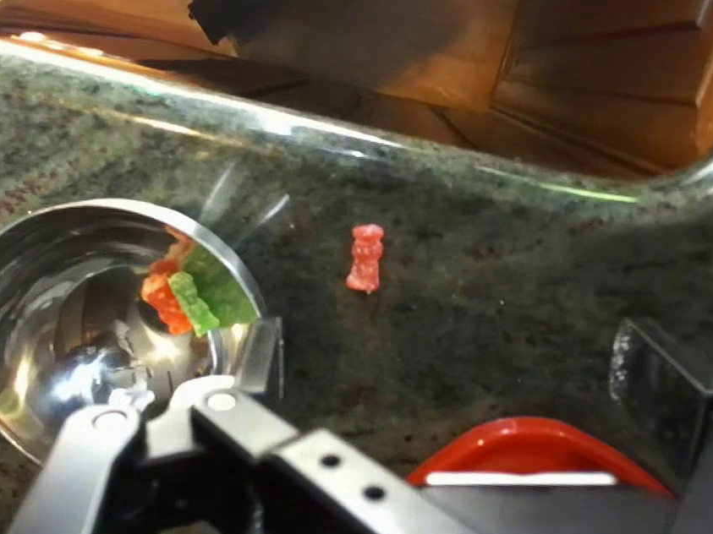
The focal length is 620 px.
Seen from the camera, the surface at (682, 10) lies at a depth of 0.401 m.
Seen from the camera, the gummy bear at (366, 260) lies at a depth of 0.268 m.
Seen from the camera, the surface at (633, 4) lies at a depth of 0.490 m.
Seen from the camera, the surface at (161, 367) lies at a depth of 0.272 m.
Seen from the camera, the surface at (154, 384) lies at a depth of 0.271 m.
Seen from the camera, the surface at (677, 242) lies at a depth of 0.264 m.
